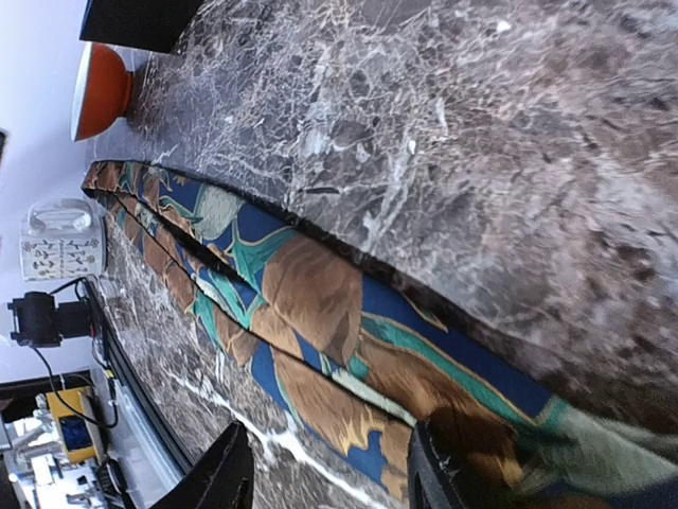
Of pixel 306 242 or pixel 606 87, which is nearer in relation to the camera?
pixel 606 87

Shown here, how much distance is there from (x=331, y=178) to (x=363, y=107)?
2.8 cm

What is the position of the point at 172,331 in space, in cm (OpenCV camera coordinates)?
(-11.7, 5.7, 25.0)

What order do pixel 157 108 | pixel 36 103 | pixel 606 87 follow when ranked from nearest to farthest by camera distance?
pixel 606 87, pixel 157 108, pixel 36 103

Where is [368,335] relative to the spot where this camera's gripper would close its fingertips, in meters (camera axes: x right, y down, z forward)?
(0.011, -0.028, 0.012)

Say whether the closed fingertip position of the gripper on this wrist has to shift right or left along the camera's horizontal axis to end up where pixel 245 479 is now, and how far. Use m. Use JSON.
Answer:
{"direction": "left", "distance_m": 0.024}

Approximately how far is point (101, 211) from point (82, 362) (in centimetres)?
48.6

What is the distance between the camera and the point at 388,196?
0.360ft

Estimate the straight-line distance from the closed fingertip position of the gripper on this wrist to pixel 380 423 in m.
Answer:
0.02

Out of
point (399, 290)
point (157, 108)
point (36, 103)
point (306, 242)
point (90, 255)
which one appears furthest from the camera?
point (36, 103)

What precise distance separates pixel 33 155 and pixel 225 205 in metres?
0.69

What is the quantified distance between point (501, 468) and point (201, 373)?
0.632ft

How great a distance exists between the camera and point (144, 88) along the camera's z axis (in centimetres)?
28.8

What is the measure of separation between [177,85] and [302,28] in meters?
0.14

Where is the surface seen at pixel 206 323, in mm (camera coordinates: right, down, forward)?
(-67, 37, 187)

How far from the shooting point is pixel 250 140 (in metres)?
0.16

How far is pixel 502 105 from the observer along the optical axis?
81 millimetres

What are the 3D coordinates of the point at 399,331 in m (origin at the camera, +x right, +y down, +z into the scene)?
(0.020, 0.021, 0.099)

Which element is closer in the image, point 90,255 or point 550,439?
point 550,439

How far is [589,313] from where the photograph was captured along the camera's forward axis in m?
0.07

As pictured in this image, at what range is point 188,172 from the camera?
0.21m

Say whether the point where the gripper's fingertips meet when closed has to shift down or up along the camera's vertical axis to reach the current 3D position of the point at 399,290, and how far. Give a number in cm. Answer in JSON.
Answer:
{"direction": "up", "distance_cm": 4.1}

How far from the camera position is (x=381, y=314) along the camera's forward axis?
0.10 m

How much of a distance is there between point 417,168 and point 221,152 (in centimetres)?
11.7

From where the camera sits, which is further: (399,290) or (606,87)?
(399,290)

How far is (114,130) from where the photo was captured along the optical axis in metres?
0.38

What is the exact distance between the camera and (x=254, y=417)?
17.5cm
